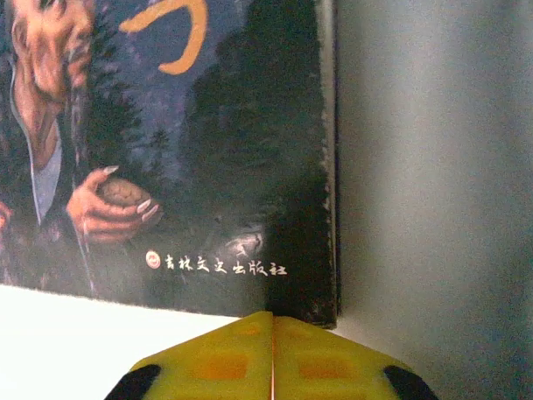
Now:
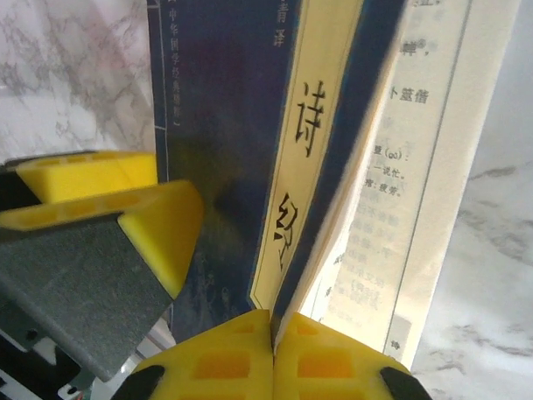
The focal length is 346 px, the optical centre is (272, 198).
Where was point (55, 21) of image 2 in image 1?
out of view
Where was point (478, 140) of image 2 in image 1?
out of view
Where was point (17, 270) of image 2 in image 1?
out of view
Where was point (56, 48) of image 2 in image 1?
out of view
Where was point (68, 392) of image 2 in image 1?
out of view
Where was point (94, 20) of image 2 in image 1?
out of view
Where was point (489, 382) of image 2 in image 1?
out of view
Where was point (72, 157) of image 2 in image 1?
out of view
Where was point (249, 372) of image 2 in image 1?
on the gripper
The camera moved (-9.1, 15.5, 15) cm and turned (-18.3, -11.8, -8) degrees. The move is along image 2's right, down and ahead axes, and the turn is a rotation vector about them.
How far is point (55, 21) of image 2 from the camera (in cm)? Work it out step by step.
In image 1: out of view, so can't triangulate
Depth by eye ≈ 21.1 cm
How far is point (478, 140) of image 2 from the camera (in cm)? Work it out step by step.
In image 1: out of view, so can't triangulate
Depth by eye ≈ 8.7 cm
